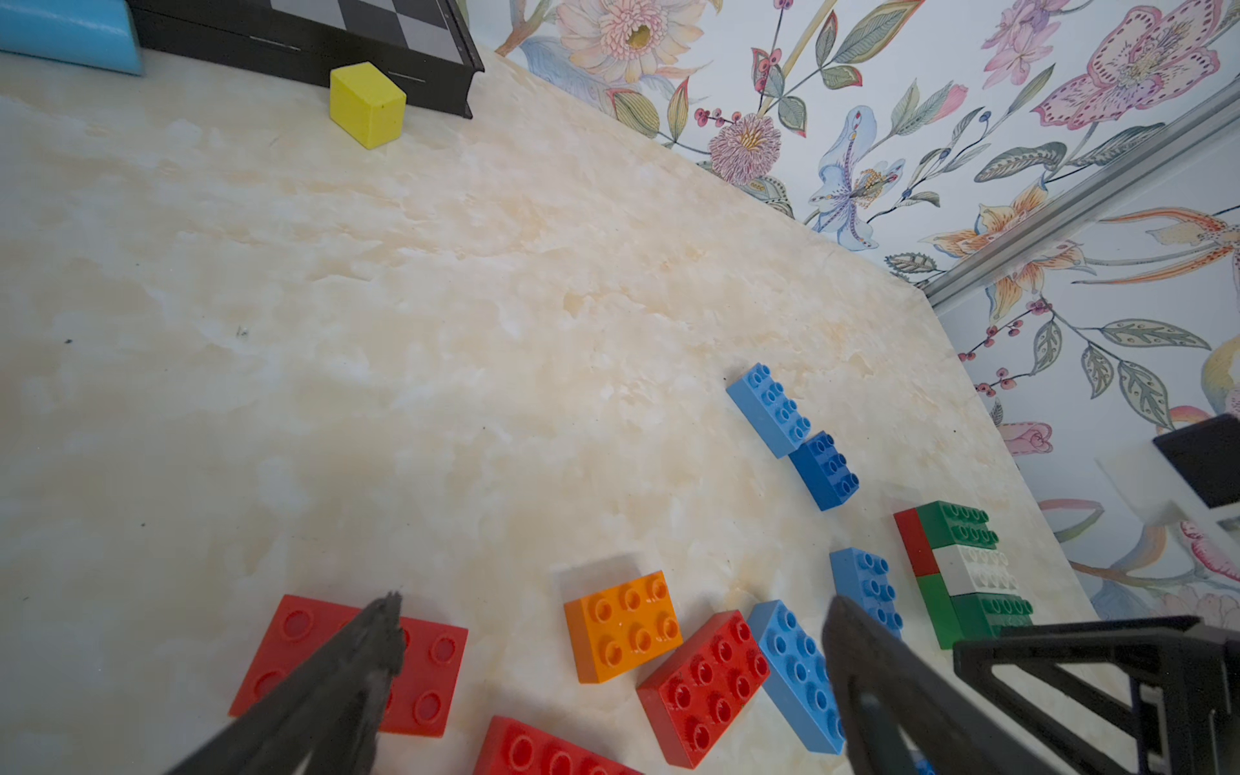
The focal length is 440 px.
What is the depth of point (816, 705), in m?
0.218
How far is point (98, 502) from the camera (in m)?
0.145
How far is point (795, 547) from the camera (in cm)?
29.4
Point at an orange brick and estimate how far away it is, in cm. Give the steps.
Pixel: (625, 625)
Edges: (572, 647), (674, 612)
Size in pixels = sqrt((674 - 572)^2 + (647 - 612)^2) = 108 px
True size ≈ 4.9 cm
Depth = focal length * true size / size in pixels = 440 * 4.9 / 108 = 20.0 cm
